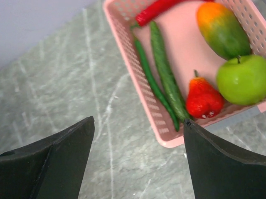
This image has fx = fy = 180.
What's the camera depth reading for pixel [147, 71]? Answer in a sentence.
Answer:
Pixel [147, 71] sits 362 mm from the camera.
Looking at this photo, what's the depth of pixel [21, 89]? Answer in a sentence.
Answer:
Seen from the camera, pixel [21, 89] lies at a depth of 511 mm.
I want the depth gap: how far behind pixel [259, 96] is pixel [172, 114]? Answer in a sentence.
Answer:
Pixel [172, 114] sits deeper in the scene than pixel [259, 96], by 88 mm.
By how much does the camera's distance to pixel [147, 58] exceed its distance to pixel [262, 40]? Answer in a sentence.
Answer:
The range offset of pixel [147, 58] beyond pixel [262, 40] is 127 mm.
